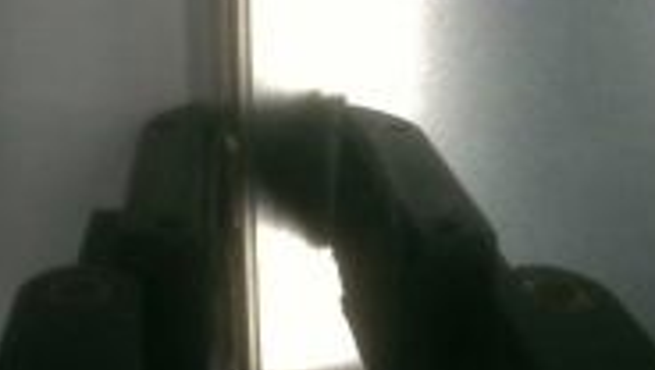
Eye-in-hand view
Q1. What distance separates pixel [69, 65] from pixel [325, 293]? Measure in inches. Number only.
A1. 2.0

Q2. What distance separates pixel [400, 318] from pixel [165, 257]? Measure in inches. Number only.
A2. 0.9

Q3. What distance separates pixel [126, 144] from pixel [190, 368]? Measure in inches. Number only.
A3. 1.7

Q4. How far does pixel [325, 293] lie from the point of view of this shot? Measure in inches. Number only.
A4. 4.8

